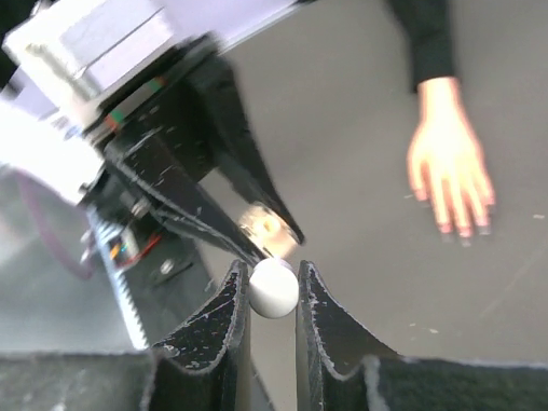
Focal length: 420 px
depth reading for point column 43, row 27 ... 13.7 centimetres
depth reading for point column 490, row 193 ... 51.8 centimetres
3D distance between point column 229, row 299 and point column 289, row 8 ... 79.2 centimetres
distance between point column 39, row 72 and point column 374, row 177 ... 48.9 centimetres
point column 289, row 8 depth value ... 79.3 centimetres
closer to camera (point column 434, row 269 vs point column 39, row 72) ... point column 39, row 72
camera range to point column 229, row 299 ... 10.6 centimetres
